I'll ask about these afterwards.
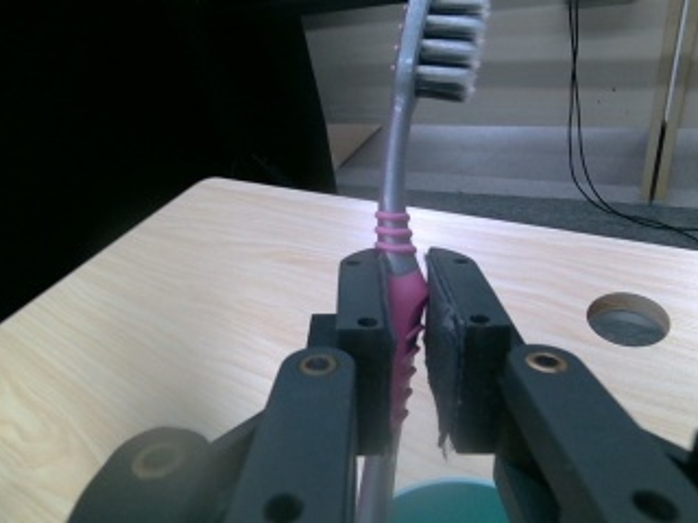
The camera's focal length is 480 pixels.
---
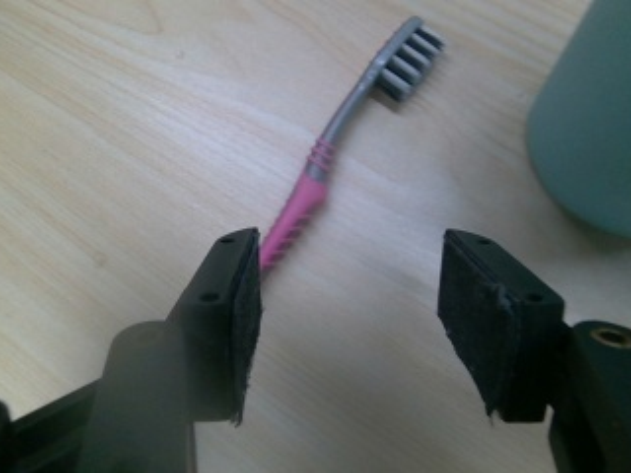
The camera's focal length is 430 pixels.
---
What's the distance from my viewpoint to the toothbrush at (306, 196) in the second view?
Approximately 6 inches.
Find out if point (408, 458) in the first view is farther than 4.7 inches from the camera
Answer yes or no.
Yes.
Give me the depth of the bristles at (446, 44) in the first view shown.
Around 4 inches.
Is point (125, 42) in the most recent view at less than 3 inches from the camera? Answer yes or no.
No.
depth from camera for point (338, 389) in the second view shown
6 inches or so.
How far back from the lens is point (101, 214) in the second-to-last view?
I'd estimate 43 inches.
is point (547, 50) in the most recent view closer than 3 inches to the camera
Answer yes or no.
No.
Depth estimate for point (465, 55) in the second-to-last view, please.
Somewhere near 4 inches.
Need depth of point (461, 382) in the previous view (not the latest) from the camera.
It's 3 inches away.
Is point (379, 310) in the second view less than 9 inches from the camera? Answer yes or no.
Yes.
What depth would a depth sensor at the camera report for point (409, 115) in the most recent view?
The depth is 6 inches.
